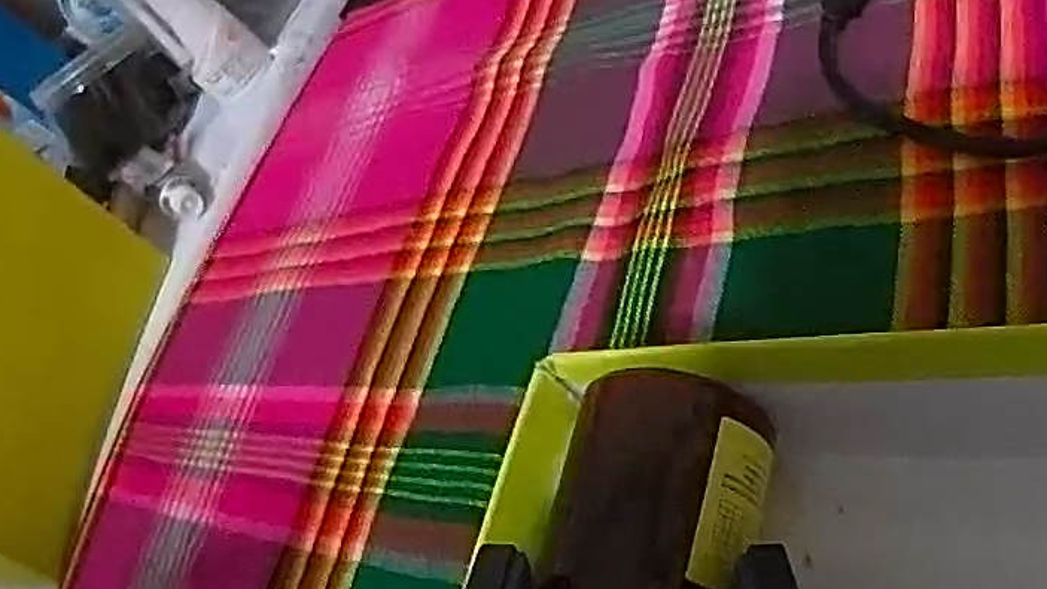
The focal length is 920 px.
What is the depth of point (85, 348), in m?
0.303
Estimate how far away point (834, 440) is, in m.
0.143
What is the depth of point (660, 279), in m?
0.194
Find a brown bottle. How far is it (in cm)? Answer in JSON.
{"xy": [667, 467], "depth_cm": 11.9}
